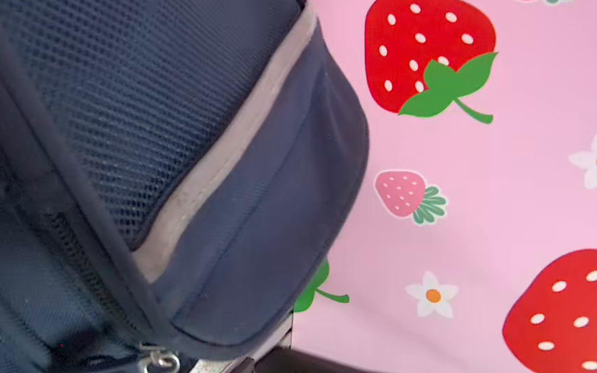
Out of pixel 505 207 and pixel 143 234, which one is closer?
pixel 143 234

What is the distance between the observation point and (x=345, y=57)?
0.790 meters

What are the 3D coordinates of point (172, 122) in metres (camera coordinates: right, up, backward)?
(-0.034, 0.016, -0.125)

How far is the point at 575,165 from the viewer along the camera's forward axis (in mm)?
736

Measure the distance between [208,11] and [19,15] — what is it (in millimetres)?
80

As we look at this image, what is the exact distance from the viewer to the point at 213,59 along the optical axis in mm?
150

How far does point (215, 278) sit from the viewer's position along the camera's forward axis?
0.446 feet

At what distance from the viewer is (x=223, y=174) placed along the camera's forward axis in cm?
14.3

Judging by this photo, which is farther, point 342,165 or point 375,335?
point 375,335

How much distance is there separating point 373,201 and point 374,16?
0.266 m

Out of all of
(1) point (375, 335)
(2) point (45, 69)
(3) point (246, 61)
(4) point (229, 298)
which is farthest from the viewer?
(1) point (375, 335)

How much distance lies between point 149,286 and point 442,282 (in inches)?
28.46

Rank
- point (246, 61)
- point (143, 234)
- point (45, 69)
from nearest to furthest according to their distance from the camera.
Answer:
1. point (45, 69)
2. point (143, 234)
3. point (246, 61)

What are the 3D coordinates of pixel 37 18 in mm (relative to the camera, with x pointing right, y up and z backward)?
(-53, 33, -84)

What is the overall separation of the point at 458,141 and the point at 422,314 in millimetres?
240

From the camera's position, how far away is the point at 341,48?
2.594 feet

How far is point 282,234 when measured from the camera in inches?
6.96

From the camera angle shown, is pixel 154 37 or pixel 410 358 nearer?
pixel 154 37

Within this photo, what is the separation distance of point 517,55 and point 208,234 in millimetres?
703

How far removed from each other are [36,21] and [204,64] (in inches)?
2.58

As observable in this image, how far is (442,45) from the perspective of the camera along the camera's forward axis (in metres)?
0.760

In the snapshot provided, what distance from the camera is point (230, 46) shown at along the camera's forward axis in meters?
0.162

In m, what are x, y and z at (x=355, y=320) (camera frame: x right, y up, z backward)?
(0.076, -0.195, -0.818)
